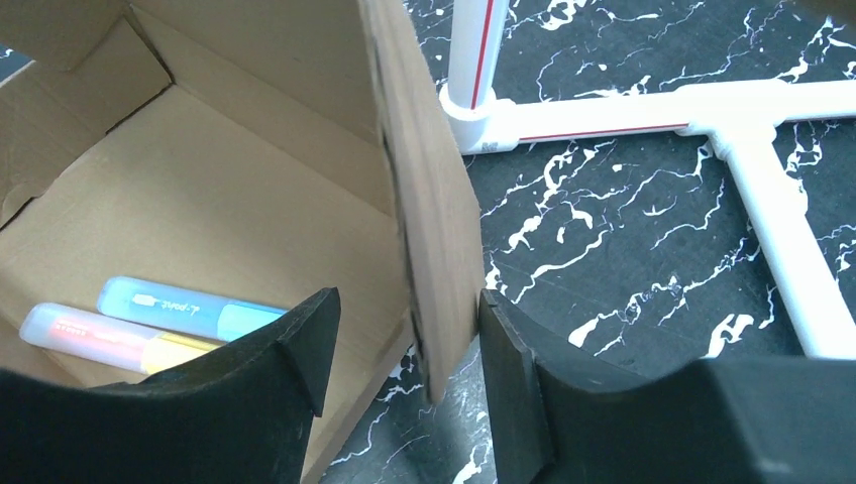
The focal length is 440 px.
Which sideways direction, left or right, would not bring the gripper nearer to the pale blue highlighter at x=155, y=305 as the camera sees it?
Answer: Right.
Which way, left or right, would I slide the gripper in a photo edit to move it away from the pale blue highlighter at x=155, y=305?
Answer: Right.
